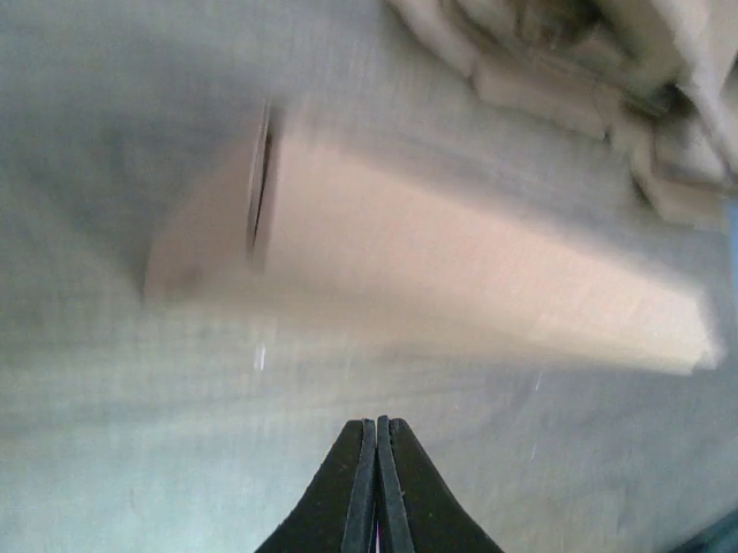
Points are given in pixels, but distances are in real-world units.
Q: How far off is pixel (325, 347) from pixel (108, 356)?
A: 10.0 cm
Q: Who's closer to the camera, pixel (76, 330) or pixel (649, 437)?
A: pixel (76, 330)
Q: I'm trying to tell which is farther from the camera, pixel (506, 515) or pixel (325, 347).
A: pixel (506, 515)
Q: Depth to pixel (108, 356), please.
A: 18.2 cm
